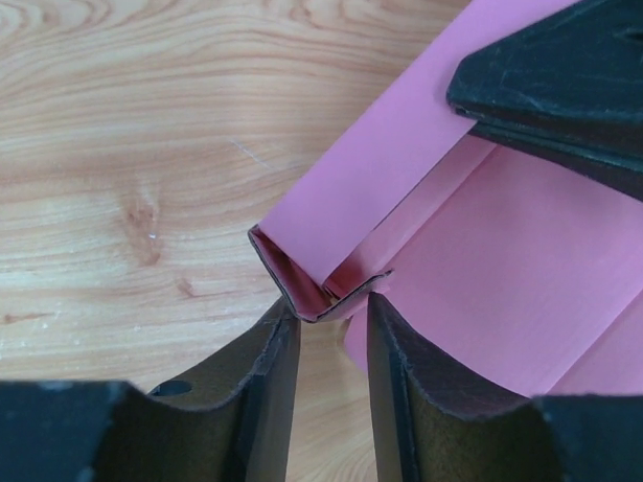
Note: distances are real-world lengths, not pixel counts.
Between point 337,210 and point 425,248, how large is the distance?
0.254 feet

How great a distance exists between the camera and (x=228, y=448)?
0.168 feet

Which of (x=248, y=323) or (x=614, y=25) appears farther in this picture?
(x=248, y=323)

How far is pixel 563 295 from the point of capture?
0.18m

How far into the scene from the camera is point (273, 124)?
0.19 m

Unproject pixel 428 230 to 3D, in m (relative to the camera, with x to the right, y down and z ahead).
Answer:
(0.044, -0.004, 0.185)

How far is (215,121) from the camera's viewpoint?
0.634 feet

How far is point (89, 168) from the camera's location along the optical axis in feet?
0.64

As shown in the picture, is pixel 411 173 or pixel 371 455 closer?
pixel 411 173

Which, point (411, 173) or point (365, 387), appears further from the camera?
point (365, 387)

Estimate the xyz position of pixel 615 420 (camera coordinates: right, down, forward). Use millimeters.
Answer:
(21, 13, 31)

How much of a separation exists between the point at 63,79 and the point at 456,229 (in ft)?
0.58

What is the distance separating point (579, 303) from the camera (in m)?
0.18

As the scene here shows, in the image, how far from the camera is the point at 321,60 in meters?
0.19

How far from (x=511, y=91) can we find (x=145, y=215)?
0.15 metres

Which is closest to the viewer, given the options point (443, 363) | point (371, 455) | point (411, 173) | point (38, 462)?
point (38, 462)

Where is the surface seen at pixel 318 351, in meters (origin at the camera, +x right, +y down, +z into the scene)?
(-0.001, 0.047, 0.190)

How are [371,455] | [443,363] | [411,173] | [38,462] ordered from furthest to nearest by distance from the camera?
[371,455]
[411,173]
[443,363]
[38,462]

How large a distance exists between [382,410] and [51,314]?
0.522 feet

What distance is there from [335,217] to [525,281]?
102 mm

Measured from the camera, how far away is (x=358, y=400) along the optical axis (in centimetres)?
19.0

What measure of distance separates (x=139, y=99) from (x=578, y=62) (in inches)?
6.56

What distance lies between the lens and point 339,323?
0.625 ft
